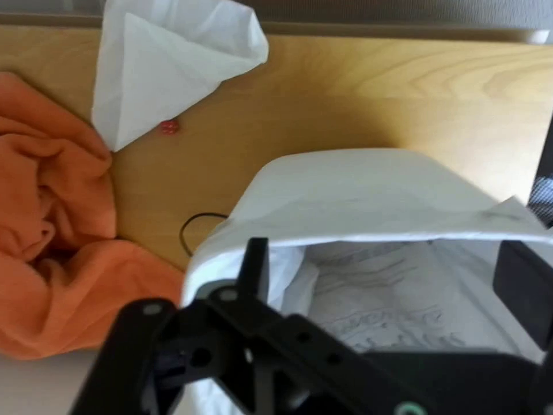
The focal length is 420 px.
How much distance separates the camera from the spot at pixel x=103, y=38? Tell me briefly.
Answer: Somewhere near 47.7 cm.
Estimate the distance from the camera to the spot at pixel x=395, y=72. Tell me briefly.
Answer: Estimated at 48.8 cm.
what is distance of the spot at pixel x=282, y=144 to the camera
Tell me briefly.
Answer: Its depth is about 53.1 cm.
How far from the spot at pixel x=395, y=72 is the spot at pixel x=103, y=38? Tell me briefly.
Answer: About 32.9 cm, straight-line.
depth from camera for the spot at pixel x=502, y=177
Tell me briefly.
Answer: Roughly 53.6 cm.
